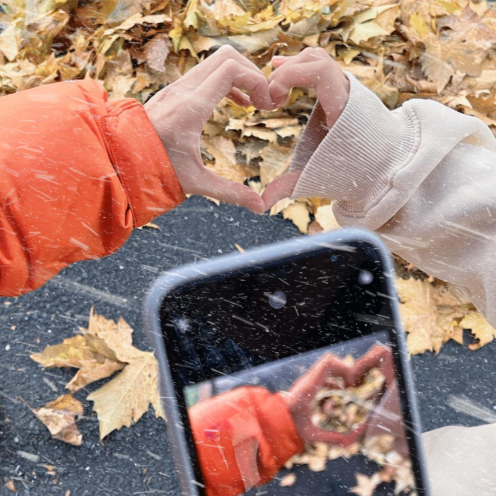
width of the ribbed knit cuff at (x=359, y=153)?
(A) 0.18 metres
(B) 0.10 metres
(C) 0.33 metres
B
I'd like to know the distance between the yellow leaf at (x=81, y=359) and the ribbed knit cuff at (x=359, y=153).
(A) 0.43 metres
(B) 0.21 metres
A
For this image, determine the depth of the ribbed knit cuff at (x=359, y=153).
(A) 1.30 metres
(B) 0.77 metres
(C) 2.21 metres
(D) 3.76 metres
B
